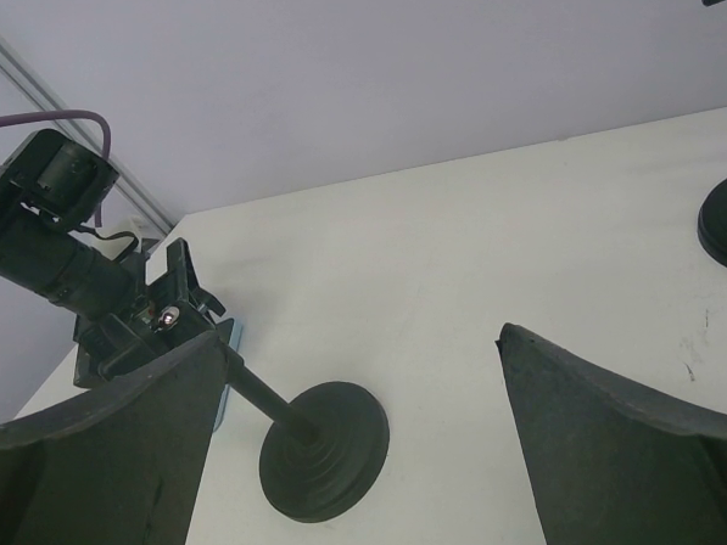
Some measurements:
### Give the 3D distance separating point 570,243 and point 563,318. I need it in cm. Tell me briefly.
A string stretched from point 570,243 to point 563,318 would measure 8.1 cm.

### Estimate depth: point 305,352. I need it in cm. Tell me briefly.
The range from the camera to point 305,352 is 47.3 cm.

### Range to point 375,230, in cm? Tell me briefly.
The distance from the camera to point 375,230 is 56.4 cm.

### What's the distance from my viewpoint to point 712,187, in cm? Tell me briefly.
The range from the camera to point 712,187 is 37.7 cm.

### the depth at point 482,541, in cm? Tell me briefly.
The depth of point 482,541 is 27.6 cm.

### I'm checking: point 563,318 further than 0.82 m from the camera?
No.

